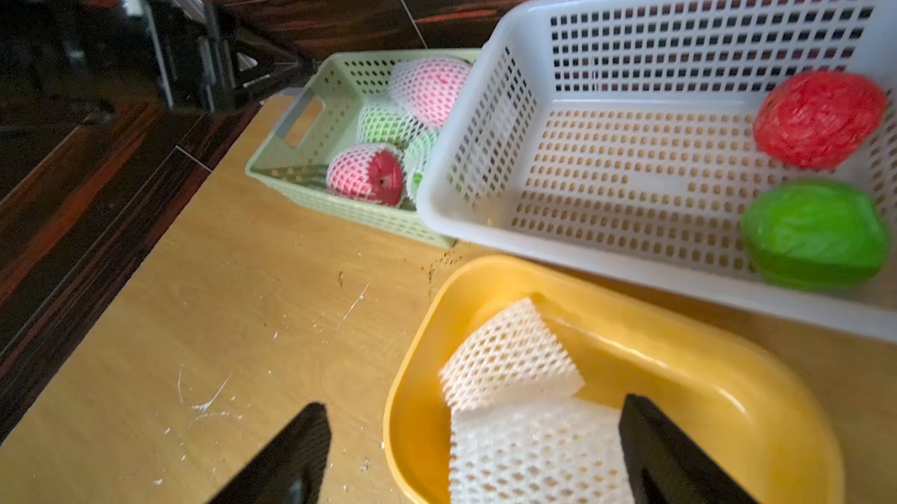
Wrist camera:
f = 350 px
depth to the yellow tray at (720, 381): 9.5 in
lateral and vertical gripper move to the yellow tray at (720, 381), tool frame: right 6.8 in, then down 4.5 in
